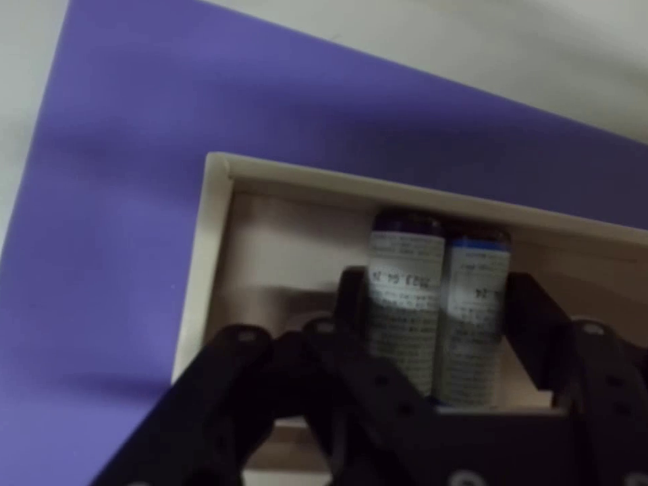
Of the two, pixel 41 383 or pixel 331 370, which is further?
pixel 41 383

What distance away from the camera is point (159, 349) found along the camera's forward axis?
160 mm

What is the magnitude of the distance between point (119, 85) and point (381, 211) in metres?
0.092

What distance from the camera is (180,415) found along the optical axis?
3.64 inches

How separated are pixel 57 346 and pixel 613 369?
15.0cm

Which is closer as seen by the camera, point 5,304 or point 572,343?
point 572,343

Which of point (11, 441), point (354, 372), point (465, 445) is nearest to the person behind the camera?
point (465, 445)

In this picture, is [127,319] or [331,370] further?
[127,319]

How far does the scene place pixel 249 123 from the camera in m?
0.167

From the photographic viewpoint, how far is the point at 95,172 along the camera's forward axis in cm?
15.8

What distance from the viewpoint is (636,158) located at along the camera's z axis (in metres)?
0.198

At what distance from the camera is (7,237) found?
15.3 cm

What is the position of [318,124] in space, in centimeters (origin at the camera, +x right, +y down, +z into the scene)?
(-0.2, -4.1, 17.2)

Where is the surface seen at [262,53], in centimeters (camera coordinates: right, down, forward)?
(-2.1, -6.4, 16.9)

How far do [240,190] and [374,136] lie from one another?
5.3 centimetres

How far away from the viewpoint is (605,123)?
0.644ft

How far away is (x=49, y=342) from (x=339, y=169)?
4.18 inches

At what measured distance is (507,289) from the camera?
16.1cm

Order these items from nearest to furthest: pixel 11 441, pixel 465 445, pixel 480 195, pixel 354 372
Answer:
pixel 465 445 < pixel 354 372 < pixel 11 441 < pixel 480 195

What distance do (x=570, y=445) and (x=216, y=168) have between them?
0.372 ft

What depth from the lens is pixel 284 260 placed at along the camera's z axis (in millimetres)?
163

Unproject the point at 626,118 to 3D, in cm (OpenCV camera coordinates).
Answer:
(12.4, -5.1, 19.8)
